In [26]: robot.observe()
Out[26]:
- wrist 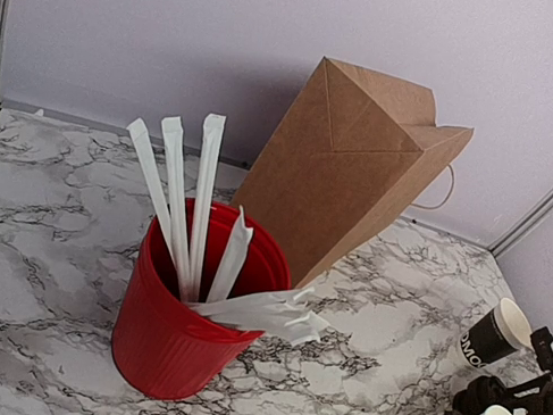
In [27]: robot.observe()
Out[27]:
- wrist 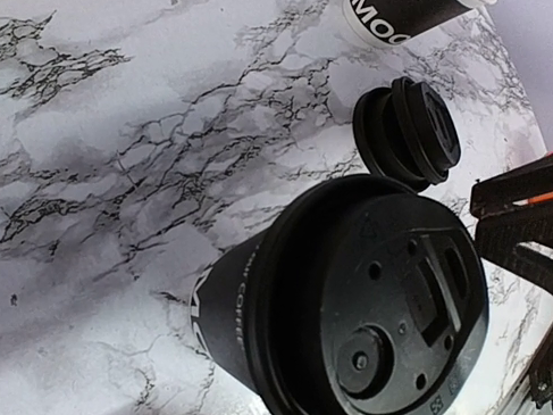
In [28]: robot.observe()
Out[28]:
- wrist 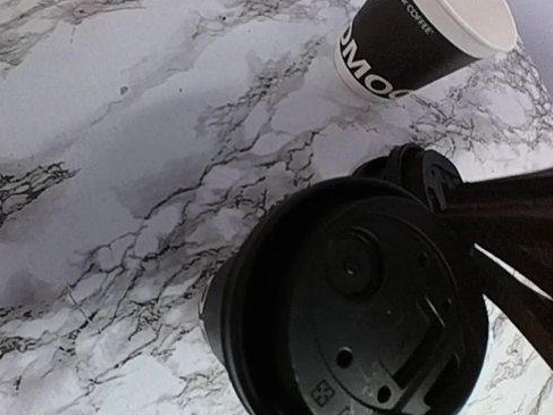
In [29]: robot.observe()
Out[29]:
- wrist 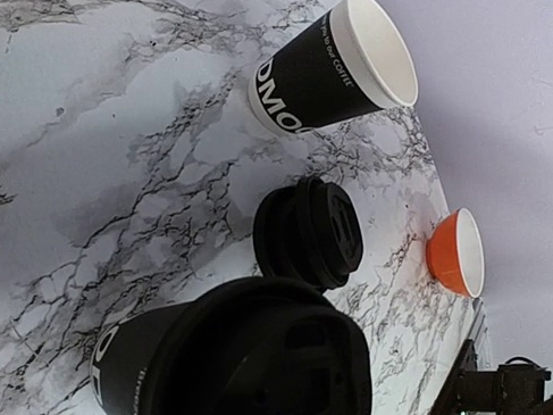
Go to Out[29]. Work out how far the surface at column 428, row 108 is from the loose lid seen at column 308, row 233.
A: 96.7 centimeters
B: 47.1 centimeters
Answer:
B
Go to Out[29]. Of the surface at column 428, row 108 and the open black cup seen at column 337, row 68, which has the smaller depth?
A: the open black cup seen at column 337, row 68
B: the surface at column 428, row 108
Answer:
A
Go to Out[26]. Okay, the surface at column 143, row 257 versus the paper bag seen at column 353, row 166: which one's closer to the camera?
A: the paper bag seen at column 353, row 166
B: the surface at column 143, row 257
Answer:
B
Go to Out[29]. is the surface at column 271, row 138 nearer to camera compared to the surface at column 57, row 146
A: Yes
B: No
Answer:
B
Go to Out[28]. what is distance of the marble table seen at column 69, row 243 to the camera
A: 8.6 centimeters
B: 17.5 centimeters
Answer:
B
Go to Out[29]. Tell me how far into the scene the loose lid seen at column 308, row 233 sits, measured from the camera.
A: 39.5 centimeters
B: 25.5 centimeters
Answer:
B
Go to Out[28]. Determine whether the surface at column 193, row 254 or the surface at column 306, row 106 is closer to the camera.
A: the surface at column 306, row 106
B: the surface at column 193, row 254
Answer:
B
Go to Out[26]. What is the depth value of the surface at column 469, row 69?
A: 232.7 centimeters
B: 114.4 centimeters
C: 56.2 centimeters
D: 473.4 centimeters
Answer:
C
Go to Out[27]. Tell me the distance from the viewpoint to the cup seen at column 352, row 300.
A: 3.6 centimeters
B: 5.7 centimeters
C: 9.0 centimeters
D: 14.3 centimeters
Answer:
C
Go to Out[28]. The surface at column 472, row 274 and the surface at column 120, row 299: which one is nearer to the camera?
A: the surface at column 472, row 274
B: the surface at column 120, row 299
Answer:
A
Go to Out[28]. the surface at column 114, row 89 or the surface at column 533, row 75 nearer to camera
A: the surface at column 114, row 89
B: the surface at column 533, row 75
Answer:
A
